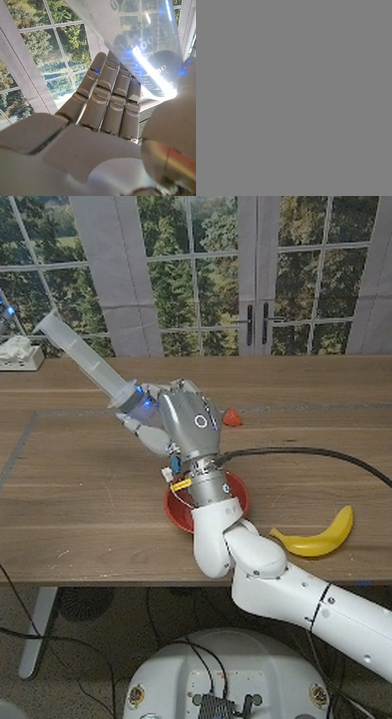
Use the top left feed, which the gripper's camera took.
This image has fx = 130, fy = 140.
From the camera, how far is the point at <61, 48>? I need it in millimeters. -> About 601 mm.
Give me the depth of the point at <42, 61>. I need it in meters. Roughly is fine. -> Its depth is about 0.61 m.
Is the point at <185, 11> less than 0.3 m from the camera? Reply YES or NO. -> NO.
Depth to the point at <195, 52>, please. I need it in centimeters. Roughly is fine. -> 173 cm from the camera.
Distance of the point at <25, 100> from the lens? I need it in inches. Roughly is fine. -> The point at <25, 100> sits about 27 in away.
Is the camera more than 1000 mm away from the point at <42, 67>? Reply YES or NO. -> NO.
